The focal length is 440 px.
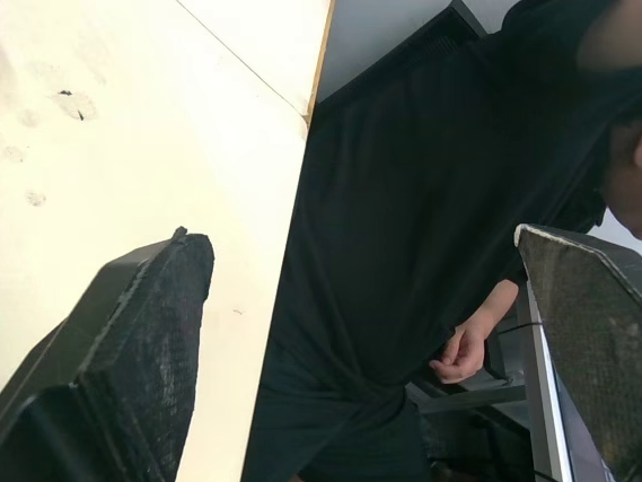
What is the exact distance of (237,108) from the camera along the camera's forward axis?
310 millimetres

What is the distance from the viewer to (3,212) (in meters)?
0.163

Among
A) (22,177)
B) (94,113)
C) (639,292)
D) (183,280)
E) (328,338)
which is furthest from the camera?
(328,338)

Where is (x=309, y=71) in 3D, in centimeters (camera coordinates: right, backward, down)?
(-1.1, -41.6, -15.9)

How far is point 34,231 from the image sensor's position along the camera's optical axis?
16.7 cm

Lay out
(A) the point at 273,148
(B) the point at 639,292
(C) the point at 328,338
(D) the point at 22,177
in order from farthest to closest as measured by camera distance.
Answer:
(C) the point at 328,338 → (A) the point at 273,148 → (D) the point at 22,177 → (B) the point at 639,292

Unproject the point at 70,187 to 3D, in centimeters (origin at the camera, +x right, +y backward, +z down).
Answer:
(-10.5, -18.7, -2.2)

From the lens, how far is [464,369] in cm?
78.2

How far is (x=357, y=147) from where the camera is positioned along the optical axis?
621mm

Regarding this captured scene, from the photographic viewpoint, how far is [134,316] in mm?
64

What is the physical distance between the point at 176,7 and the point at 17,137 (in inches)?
7.11

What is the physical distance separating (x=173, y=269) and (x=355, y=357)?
0.633 meters

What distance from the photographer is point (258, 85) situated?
34.5cm

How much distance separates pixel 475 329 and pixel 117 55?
2.247 feet

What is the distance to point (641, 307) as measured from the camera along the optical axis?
62mm

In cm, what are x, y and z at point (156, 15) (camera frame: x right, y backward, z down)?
(-10.8, -28.9, -14.7)

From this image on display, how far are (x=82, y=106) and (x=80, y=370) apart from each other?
0.192 meters

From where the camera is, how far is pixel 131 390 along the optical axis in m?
0.062

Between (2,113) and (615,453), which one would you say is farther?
(2,113)

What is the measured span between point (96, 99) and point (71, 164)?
0.045 m

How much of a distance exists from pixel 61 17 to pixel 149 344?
0.230 metres

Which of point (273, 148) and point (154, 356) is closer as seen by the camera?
point (154, 356)

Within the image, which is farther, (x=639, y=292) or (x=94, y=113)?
(x=94, y=113)
